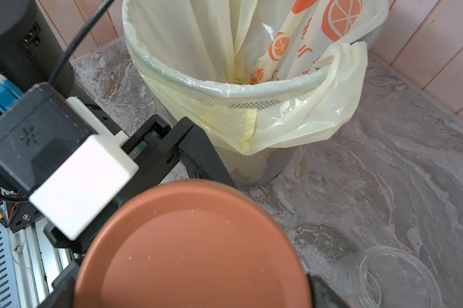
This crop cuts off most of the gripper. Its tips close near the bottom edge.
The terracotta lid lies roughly 0.4 inches from the fingertips.
